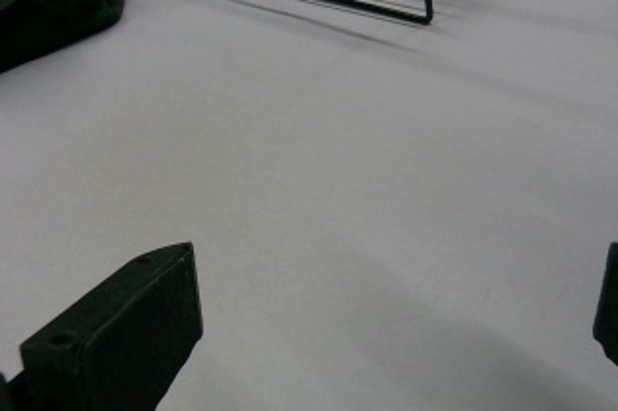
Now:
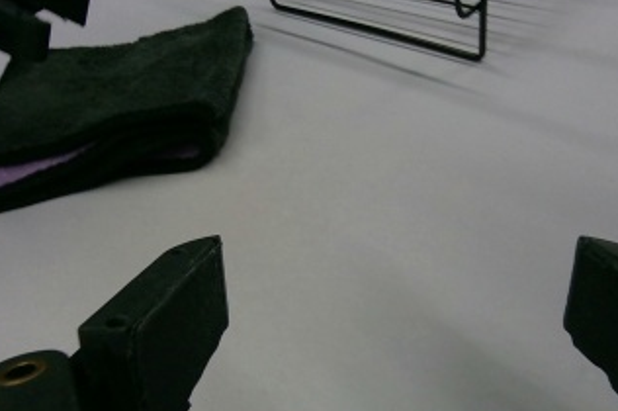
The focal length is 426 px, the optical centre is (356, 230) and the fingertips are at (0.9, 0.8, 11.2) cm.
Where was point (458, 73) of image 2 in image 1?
[406, 35]
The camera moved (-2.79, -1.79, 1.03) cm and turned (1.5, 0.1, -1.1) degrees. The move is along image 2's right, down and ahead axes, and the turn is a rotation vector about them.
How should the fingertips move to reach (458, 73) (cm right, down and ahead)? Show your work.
Match in image 1: (406, 35)
Lens distortion: small
With the camera's turn undone = (406, 35) rotated by (-1.5, -0.1, 1.1) degrees = (408, 49)
Parallax in x = 408 - 458 = -50 px
Pixels from centre = 408 - 356 = 52 px
Depth = (focal length * move right - pixels from centre * move ahead) / parallax = (426 * (-2.79) - 52 * 1.03) / (-50) = (-1188.54 - 53.56) / (-50) = -1242.1 / (-50) = 24.8 cm
Right of the camera = (x - centre x) * depth / focal length = (458 - 356) * 24.8 / 426 = 5.9 cm
Down from the camera = (y - centre y) * depth / focal length = (73 - 230) * 24.8 / 426 = -9.1 cm
From the fingertips = (right, down, depth) - fingertips = (5.9, -9.1, 24.8) - (0.9, 0.8, 11.2) = (5.0, -9.9, 13.6) cm
Is that point where the fingertips would close? no
